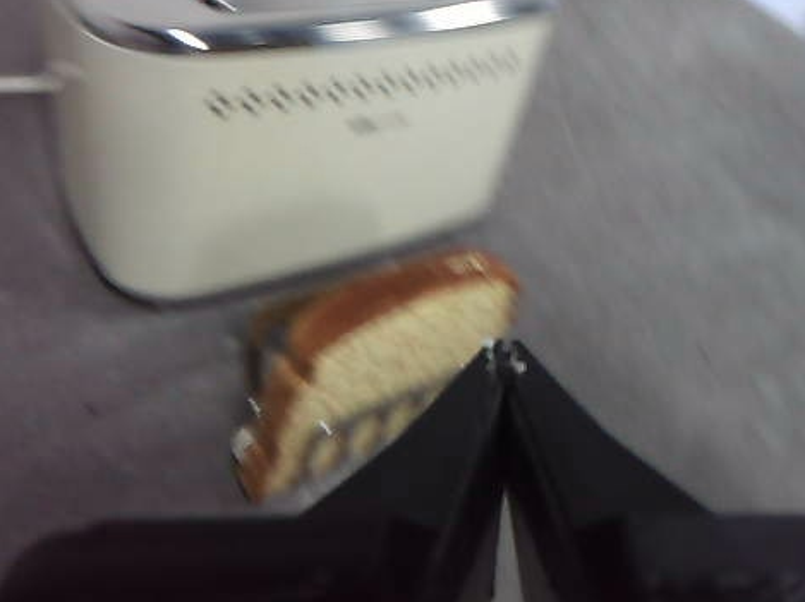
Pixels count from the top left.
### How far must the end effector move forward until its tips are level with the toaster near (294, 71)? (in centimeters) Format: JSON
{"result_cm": 22.9}

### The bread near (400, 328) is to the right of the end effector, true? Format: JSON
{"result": false}

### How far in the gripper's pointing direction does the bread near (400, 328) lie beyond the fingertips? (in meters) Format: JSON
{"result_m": 0.150}

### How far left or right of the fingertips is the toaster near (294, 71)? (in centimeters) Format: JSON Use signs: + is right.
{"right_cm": -9.2}

